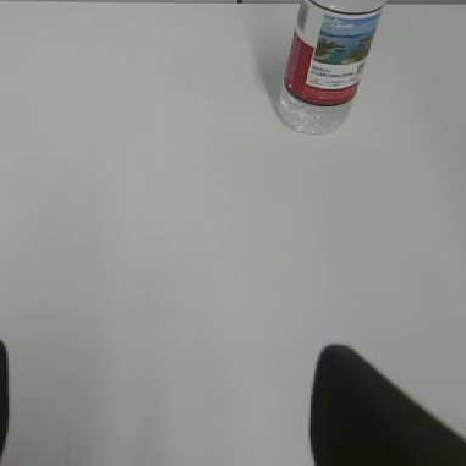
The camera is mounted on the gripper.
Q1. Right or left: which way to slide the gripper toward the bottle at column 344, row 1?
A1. right

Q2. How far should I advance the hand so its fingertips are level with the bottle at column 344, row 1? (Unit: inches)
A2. 15.7

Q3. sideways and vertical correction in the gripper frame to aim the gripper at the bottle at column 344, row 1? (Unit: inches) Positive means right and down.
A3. 5.5, -2.5

